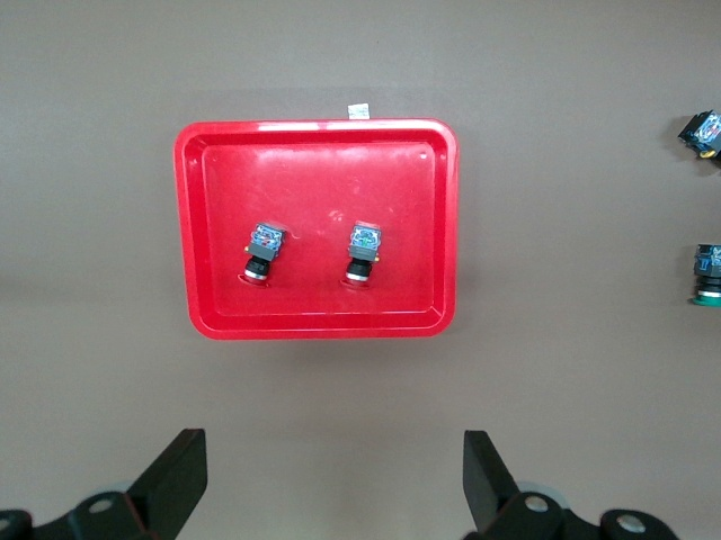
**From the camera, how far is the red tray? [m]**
Looks like 0.537 meters.

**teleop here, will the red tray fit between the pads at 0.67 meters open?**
yes

